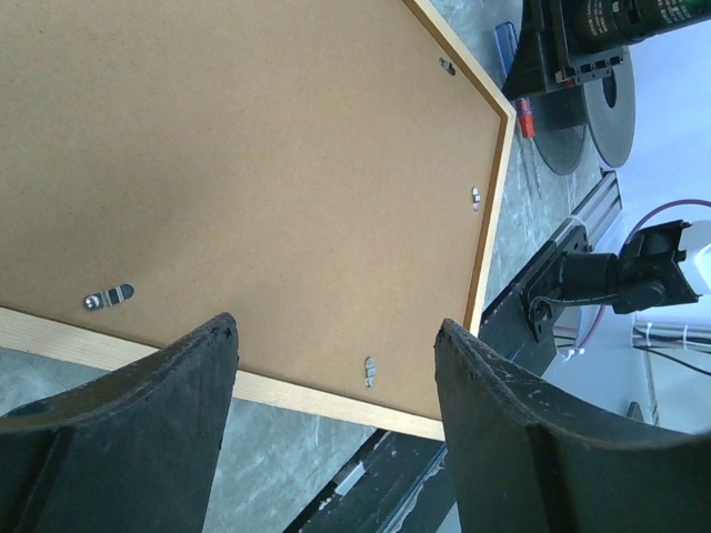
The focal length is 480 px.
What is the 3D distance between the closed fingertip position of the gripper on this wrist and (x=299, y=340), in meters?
0.158

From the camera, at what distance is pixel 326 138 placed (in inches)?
12.57

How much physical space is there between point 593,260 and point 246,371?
1.460 ft

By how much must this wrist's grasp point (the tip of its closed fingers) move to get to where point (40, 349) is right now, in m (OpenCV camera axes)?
(-0.123, 0.016, 0.046)

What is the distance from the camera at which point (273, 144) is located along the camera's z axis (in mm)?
289

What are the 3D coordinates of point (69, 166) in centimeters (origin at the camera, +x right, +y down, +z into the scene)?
(-12.7, -4.5, 21.1)

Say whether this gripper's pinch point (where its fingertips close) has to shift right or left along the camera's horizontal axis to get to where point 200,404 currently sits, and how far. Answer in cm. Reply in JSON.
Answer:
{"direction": "left", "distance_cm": 3.0}

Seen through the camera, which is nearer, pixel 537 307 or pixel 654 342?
pixel 537 307

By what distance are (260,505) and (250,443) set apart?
4.1 cm

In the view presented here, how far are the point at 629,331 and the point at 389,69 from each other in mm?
694

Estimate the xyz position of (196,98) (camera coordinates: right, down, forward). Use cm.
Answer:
(-8.5, -8.9, 25.4)

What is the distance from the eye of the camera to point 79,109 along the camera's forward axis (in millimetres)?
214

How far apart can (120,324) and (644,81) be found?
77.0 centimetres

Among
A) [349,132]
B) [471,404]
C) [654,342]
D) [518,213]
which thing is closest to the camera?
[471,404]

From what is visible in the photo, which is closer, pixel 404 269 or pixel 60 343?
pixel 60 343

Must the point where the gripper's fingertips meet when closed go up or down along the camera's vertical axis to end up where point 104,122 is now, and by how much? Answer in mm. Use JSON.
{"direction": "up", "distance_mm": 85}

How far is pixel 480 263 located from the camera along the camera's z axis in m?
0.445

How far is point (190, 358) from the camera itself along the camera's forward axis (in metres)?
0.105

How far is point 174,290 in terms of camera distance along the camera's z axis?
9.65 inches

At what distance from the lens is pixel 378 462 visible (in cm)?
36.7

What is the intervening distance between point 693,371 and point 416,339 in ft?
2.420

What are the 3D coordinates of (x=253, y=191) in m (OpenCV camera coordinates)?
(-0.059, -0.043, 0.279)

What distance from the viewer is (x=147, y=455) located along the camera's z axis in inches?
3.28

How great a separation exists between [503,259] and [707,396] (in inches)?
24.92

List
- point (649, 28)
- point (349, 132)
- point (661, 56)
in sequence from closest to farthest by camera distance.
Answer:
point (349, 132)
point (649, 28)
point (661, 56)

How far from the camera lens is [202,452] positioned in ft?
0.371

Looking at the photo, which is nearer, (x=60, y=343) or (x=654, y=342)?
(x=60, y=343)
